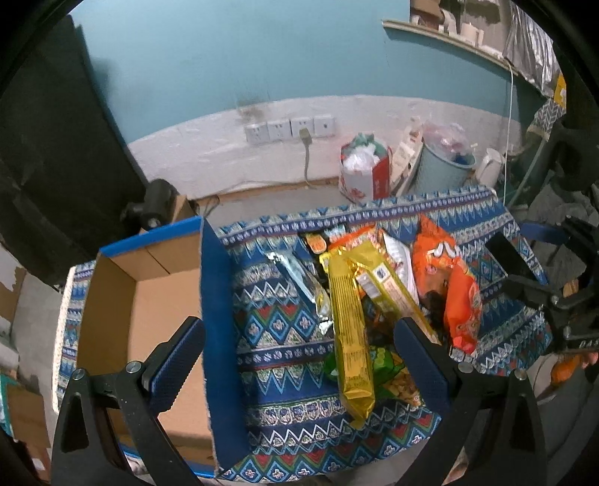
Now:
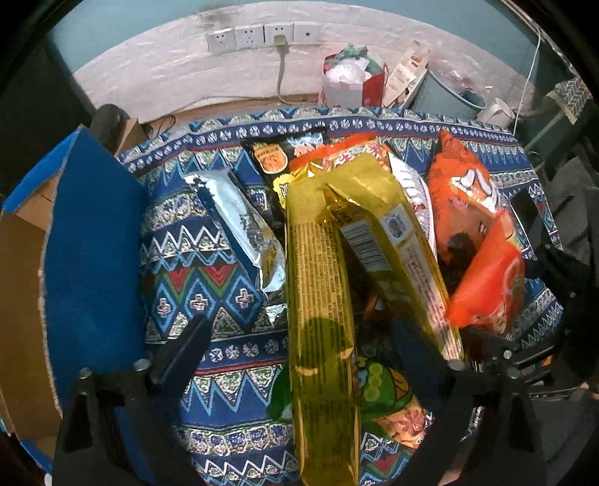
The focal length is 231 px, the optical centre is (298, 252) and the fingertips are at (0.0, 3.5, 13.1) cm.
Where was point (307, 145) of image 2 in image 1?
[336, 235]
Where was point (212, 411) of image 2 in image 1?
[284, 390]
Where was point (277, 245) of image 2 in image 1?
[324, 292]
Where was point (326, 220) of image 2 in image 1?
[349, 274]
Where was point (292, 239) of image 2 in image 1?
[333, 284]
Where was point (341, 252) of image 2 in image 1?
[357, 288]
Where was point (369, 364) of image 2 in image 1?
[377, 348]
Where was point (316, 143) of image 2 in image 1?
[341, 232]
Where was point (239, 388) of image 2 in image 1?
[301, 375]
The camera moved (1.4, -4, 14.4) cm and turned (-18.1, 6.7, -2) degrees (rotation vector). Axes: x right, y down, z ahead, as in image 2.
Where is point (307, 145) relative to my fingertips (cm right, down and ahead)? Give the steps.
Same point in image 1: (336, 235)
Lens distortion: too large to triangulate
Estimated depth ≈ 19.2 cm
Right of the camera ≈ 0.8 cm
Down from the camera ≈ -9.6 cm
Offset = (right, down, depth) - fingertips = (0.8, -9.6, 19.2) - (0.0, 3.5, 13.1) = (0.8, -13.1, 6.1) cm
If I closed now, would that point be between the fingertips? no
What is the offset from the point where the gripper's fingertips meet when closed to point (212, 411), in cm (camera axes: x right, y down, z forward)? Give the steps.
Same point in image 1: (284, 390)
Lens distortion: too large to triangulate
Estimated depth ≈ 14.2 cm
Right of the camera ≈ -6.8 cm
Down from the camera ≈ 12.7 cm
Offset = (right, down, depth) - fingertips = (-6.8, 12.7, 14.2) - (0.0, 3.5, 13.1) = (-6.8, 9.2, 1.1) cm
If I closed now, would that point be between the fingertips? no
